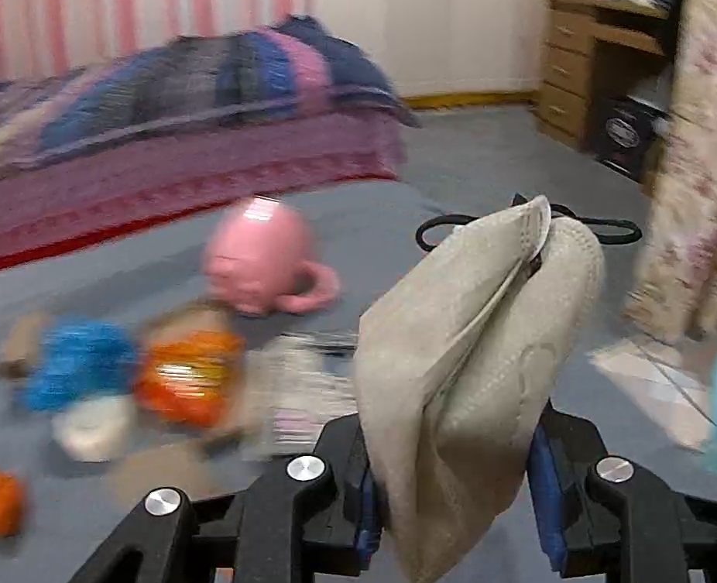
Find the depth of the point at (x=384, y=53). About 93.2 inches
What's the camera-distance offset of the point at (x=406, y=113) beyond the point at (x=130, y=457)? About 37.1 inches
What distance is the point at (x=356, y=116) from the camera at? About 45.8 inches
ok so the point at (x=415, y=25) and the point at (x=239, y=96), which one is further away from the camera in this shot The point at (x=415, y=25)
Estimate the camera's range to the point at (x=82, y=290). About 15.5 inches
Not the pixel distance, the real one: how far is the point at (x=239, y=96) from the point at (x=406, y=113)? About 17.1 inches
